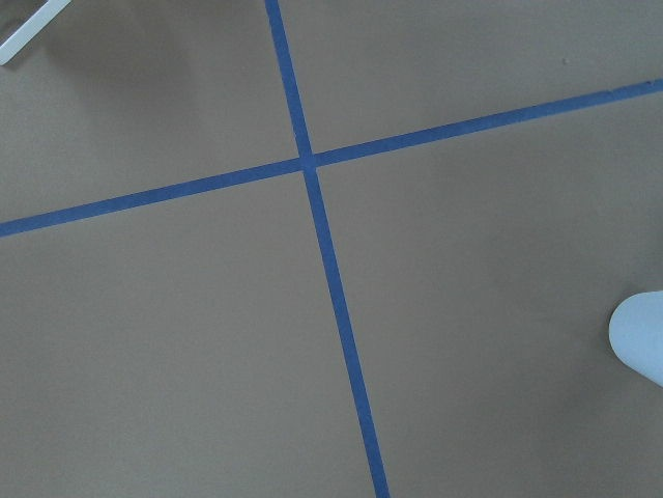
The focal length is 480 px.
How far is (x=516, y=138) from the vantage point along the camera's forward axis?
0.359m

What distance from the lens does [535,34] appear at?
14.21 inches

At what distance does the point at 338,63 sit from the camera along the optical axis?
0.357 metres

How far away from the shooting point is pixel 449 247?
357 mm

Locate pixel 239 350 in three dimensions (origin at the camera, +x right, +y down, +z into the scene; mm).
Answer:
(-67, 72, 352)

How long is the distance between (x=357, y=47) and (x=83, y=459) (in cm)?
36.2

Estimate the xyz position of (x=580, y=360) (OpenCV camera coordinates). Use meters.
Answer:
(0.185, 0.081, 0.358)

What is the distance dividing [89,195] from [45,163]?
1.59 inches

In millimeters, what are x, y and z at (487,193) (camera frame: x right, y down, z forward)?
(115, -43, 358)

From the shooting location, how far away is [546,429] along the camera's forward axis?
0.356m

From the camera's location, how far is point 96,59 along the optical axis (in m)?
0.353

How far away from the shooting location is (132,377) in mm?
350

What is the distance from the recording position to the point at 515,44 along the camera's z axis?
360mm

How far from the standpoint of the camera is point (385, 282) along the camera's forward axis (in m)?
0.355

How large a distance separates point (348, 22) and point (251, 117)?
0.102 m

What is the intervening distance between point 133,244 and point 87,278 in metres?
0.041

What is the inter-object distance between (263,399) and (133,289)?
0.408ft

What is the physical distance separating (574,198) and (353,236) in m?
0.167
